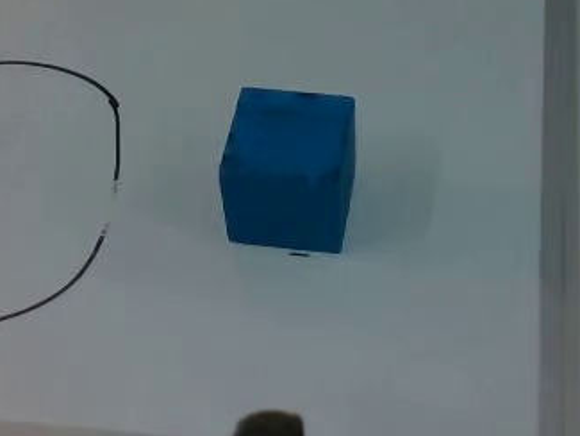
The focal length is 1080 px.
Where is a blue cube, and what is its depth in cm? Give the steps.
Location: (288, 165)
Opposite edges: (279, 247), (294, 92)
Size in the image = √((294 - 279)² + (247 - 92)²) = 156 px
True size ≈ 6.8 cm
Distance = focal length × true size / size in the image = 1080 × 6.8 / 156 = 47.1 cm
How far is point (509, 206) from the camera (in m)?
0.496
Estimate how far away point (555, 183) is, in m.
0.506
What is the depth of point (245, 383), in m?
0.440
